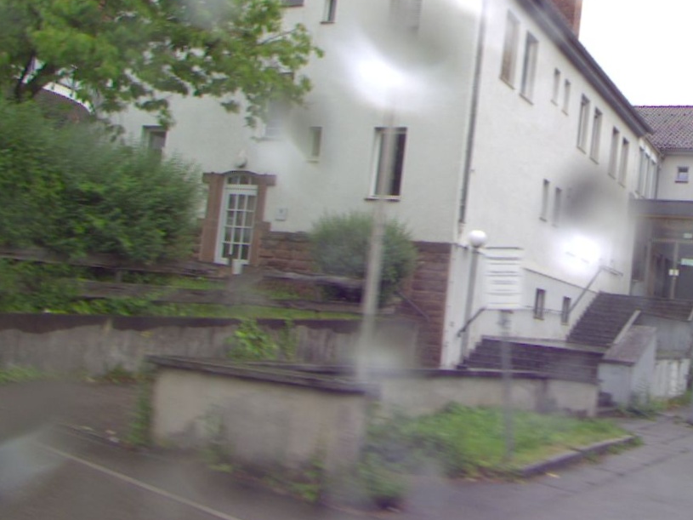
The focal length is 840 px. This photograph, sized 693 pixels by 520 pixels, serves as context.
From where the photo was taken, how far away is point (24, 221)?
10363 millimetres

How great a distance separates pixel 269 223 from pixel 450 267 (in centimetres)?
510

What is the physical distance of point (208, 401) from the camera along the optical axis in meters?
7.17

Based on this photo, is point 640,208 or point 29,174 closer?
point 29,174

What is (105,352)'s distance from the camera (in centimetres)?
1087

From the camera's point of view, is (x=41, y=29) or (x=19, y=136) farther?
(x=41, y=29)

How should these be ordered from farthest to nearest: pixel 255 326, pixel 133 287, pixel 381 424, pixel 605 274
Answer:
pixel 605 274 > pixel 255 326 > pixel 133 287 > pixel 381 424

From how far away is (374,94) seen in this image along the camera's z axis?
2015 cm

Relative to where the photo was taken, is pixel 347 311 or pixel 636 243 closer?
pixel 347 311

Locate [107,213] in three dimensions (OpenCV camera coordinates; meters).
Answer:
(-2.82, -0.53, 11.21)

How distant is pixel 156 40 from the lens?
1236 cm

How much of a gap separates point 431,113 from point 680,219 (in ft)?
48.0

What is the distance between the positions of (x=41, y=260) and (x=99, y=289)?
0.93 meters

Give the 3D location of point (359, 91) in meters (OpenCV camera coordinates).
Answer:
(0.36, -3.81, 20.40)

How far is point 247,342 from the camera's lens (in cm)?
1264

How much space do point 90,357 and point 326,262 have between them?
22.6 ft

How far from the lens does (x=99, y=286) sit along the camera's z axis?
11381 mm

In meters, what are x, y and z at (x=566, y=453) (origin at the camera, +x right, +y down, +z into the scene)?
(2.51, 2.14, 9.33)

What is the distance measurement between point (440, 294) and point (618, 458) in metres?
8.53

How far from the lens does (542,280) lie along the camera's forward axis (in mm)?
23067

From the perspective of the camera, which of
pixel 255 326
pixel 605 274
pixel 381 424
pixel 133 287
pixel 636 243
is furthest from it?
pixel 636 243

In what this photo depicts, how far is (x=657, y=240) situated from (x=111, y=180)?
77.4 ft

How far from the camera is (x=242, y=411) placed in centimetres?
694
